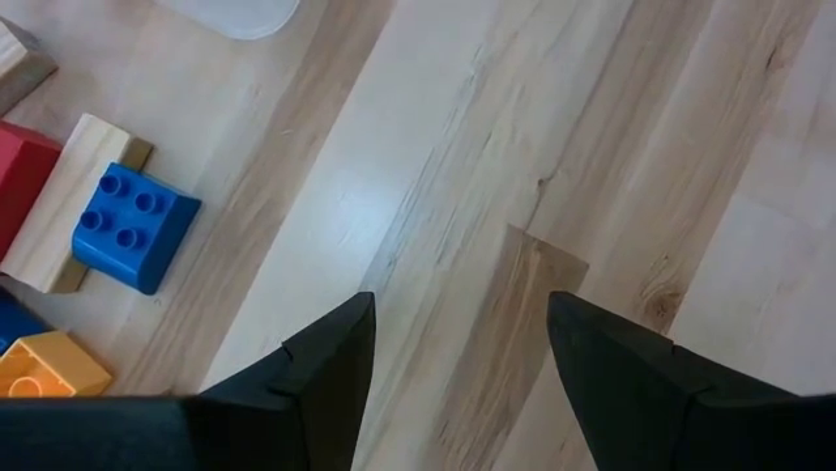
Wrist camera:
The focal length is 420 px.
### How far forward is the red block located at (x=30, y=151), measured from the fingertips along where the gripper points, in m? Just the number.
0.072

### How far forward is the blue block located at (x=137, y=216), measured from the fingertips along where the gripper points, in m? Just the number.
0.068

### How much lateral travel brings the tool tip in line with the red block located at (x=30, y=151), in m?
0.167 to the left

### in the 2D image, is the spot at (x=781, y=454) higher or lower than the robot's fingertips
lower

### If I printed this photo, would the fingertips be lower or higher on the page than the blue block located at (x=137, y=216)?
lower

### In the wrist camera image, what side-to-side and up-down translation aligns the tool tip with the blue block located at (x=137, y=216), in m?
0.127 to the left, 0.005 up

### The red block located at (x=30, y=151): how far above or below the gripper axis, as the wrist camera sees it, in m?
0.031 up

